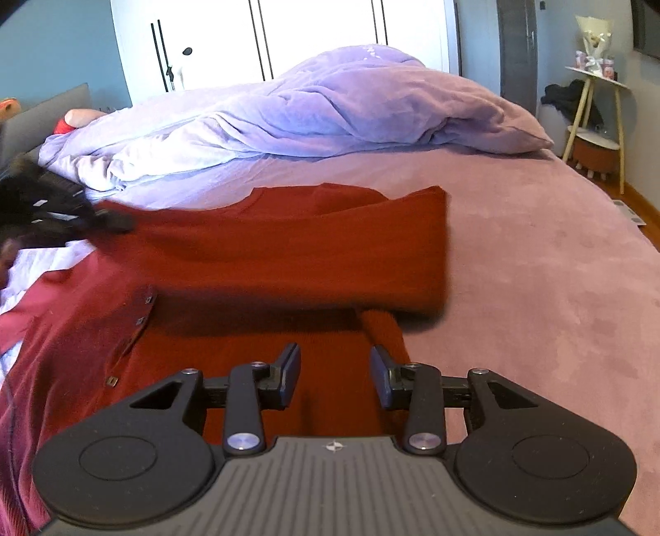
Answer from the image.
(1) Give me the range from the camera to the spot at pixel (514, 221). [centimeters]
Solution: Looks like 29.0 cm.
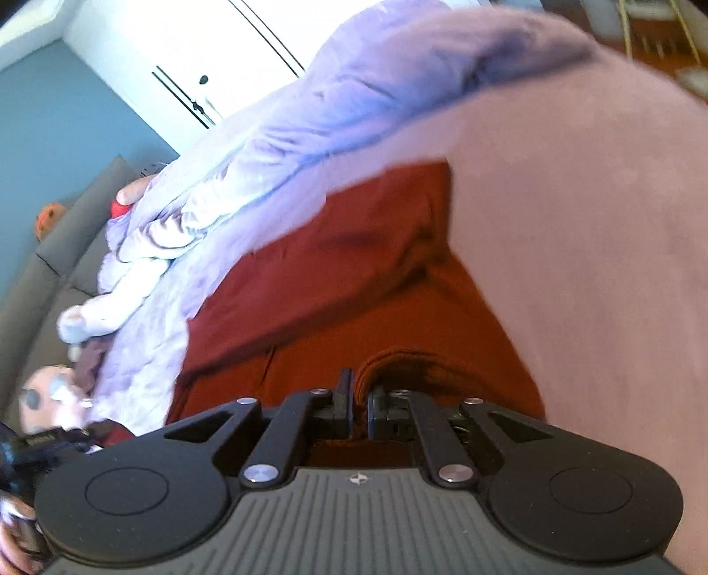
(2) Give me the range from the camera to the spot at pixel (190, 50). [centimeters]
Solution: Looks like 155.8 cm.
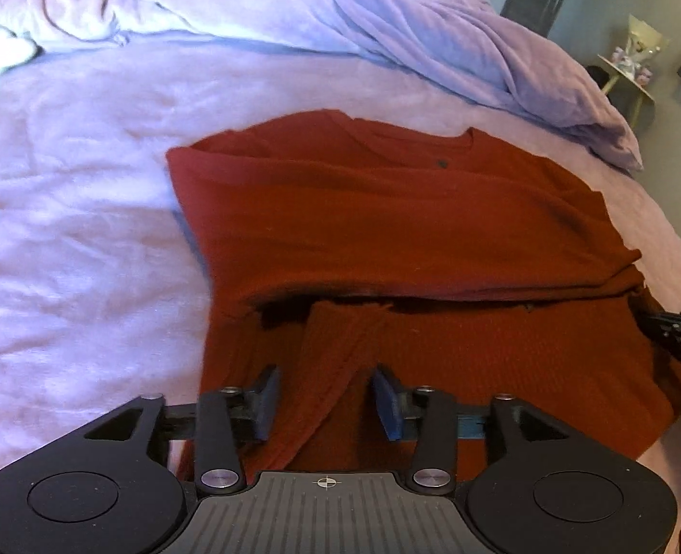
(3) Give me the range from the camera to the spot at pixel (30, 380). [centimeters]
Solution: Looks like 13.2 cm.
